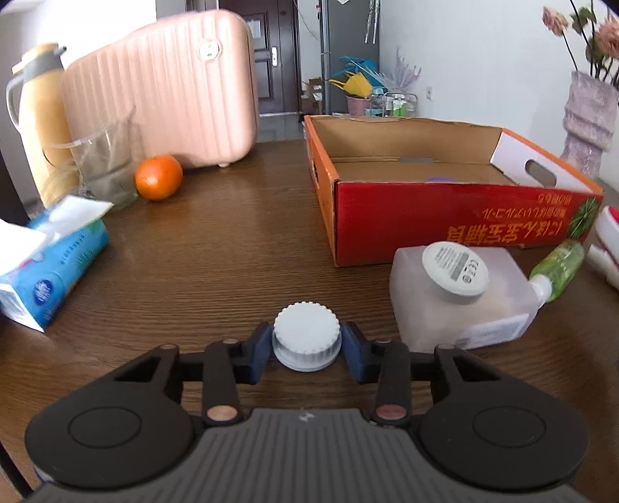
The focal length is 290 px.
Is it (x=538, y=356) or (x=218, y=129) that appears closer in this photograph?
(x=538, y=356)

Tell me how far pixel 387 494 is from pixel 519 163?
0.467 m

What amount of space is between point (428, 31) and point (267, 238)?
6.335 feet

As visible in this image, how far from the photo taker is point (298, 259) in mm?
231

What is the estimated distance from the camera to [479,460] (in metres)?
0.039

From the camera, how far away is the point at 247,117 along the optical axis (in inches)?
14.00

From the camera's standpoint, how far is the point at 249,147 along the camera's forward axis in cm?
38.5

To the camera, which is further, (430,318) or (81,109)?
(81,109)

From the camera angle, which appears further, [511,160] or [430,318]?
[511,160]

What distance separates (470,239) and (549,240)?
11.7cm

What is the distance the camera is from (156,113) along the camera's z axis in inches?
12.68

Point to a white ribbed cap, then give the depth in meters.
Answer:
(306, 335), 0.145 meters

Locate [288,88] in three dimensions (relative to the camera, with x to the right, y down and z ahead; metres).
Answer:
(-0.311, -2.637, 3.969)

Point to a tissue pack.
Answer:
[47,263]

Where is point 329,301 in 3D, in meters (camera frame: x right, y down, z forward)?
(0.014, 0.029, 0.195)

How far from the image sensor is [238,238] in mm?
258

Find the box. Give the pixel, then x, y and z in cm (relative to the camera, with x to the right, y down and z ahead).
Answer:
(457, 221), at (11.2, -2.8, 19.7)

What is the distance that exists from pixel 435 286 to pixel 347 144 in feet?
0.971

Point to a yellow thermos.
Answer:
(39, 116)

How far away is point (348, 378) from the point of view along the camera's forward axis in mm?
148

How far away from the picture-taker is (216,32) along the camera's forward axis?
265 mm

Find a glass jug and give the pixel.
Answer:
[105, 163]

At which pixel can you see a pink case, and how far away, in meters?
[163,101], 0.313 meters
